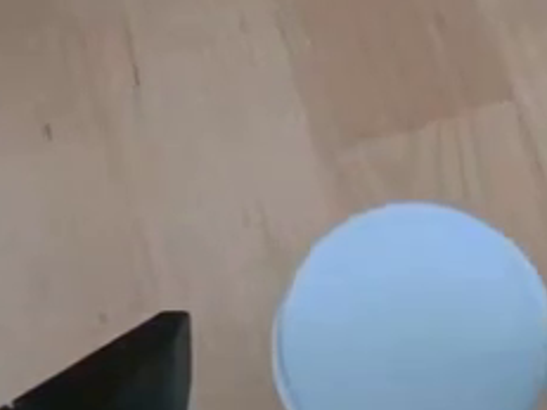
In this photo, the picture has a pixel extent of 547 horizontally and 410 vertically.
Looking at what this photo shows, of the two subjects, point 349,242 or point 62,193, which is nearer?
point 349,242

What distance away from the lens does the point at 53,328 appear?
0.563 ft

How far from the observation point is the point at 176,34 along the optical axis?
18.6cm

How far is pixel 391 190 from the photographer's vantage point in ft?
0.57

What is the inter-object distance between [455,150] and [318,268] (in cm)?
8.4

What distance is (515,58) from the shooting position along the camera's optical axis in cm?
17.9

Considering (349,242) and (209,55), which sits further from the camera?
(209,55)

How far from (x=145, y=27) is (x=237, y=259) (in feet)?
0.20

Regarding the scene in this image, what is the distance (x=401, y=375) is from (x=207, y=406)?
7.7 centimetres

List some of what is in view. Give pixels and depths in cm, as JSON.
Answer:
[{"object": "upright pill bottle", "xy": [415, 344], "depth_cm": 9.8}]

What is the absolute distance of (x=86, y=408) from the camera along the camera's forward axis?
75 mm

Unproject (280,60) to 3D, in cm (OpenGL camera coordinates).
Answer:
(0.2, 3.4, -18.3)

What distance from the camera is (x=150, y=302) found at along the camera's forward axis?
0.17 m

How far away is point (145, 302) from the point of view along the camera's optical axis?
0.563 ft

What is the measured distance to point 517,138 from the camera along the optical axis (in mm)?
174

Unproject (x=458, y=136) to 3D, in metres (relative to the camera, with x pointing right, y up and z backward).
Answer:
(0.042, 0.016, -0.175)
